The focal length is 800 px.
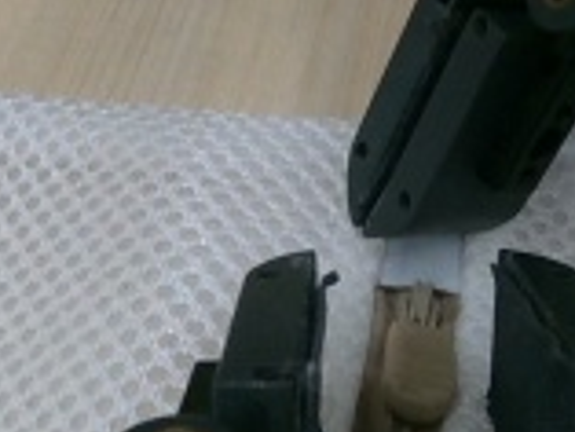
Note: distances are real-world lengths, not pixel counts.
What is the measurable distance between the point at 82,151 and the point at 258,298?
0.235 ft

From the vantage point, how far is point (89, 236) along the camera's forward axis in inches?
5.44

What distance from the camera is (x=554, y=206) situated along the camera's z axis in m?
0.128

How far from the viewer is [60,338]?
0.129 metres

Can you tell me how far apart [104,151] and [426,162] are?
2.50 inches

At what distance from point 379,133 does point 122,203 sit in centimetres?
4.8

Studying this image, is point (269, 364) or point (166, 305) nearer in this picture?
point (269, 364)

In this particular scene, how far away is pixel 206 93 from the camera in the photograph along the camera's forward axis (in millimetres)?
161

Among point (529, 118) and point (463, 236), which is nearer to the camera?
point (529, 118)

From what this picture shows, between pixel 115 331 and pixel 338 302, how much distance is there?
0.118ft

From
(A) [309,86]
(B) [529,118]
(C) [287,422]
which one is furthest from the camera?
(A) [309,86]

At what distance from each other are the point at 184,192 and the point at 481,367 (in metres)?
0.058

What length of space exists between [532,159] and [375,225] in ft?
0.088

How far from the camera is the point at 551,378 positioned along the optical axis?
75 mm

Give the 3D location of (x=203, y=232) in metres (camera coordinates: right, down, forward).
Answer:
(-0.014, 0.003, 0.135)

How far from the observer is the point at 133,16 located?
0.173 metres

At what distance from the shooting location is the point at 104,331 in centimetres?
12.9

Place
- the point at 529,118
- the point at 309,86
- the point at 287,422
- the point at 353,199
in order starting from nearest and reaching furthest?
the point at 287,422 < the point at 529,118 < the point at 353,199 < the point at 309,86

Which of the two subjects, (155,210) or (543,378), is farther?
(155,210)

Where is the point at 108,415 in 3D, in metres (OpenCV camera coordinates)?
(-0.027, 0.031, 0.122)

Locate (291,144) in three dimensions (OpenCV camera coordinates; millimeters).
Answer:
(1, -12, 141)

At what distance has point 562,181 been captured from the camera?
0.129 meters

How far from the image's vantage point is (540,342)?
78 mm
